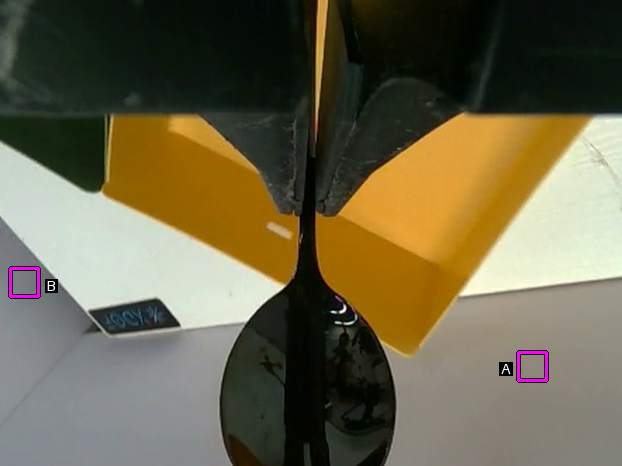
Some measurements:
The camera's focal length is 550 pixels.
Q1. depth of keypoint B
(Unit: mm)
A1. Somewhere near 539 millimetres.

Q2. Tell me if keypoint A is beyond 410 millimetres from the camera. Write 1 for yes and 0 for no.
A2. 0

